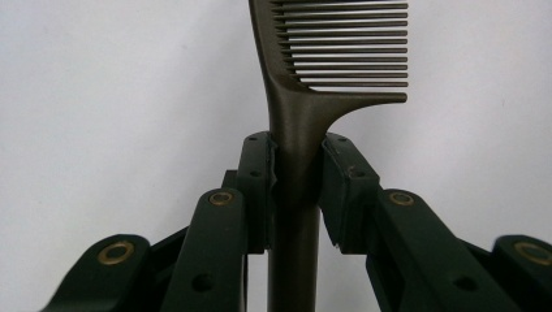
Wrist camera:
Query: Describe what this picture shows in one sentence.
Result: A dark comb with a long handle is held between two black gripper fingers in front of a plain, pale background.
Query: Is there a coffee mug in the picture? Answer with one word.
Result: No
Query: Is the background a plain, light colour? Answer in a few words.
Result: Yes, plain and pale.
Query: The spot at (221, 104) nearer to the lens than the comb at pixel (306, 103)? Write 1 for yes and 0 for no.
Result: 0
